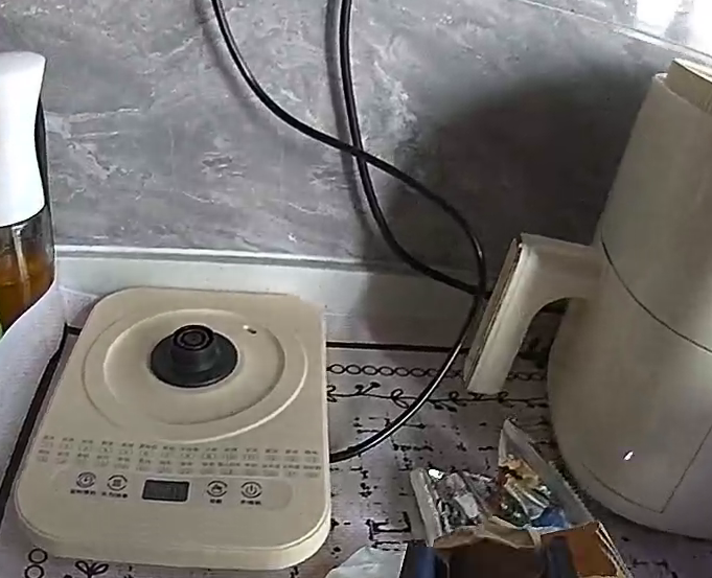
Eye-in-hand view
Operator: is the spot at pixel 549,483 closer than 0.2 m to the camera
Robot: no
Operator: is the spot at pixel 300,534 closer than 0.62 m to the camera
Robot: yes
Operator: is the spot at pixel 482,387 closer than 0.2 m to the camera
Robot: no
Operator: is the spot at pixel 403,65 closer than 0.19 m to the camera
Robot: no
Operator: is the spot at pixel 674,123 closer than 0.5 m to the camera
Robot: yes
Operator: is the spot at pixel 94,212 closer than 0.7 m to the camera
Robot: yes
